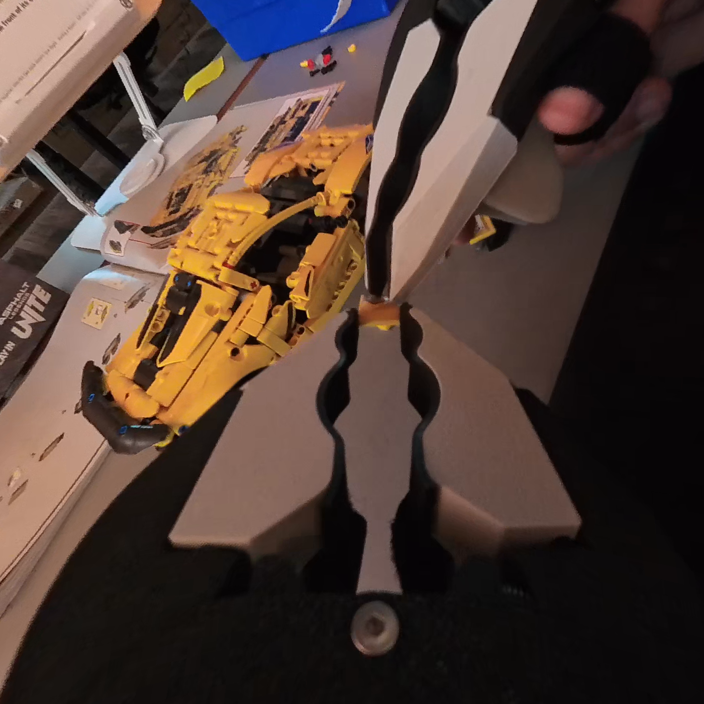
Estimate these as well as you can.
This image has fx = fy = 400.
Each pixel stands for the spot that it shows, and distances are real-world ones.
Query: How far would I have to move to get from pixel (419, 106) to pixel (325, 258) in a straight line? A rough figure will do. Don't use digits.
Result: Eleven centimetres.
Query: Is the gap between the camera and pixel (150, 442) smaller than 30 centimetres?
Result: Yes.
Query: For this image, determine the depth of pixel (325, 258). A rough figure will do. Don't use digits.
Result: Twenty-four centimetres.
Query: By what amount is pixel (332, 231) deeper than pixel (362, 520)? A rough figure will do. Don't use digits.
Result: Six centimetres.
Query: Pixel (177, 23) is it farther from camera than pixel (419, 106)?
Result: Yes.
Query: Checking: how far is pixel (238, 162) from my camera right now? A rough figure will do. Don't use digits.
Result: Forty-four centimetres.
